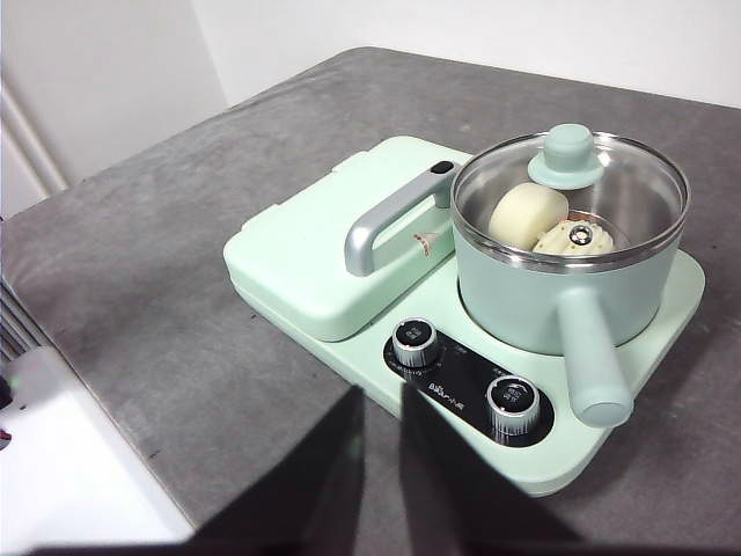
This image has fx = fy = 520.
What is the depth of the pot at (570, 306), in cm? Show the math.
Actual size ~ 14.6 cm
Opposite edges: (454, 238), (660, 296)
Size in pixels = sqrt((660 - 454)**2 + (296 - 238)**2) = 214 px
Depth = focal length * actual size / size in pixels = 520 * 14.6 / 214 = 35.5 cm
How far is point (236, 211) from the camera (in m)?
0.69
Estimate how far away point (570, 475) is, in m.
0.32
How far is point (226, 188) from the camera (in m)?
0.73
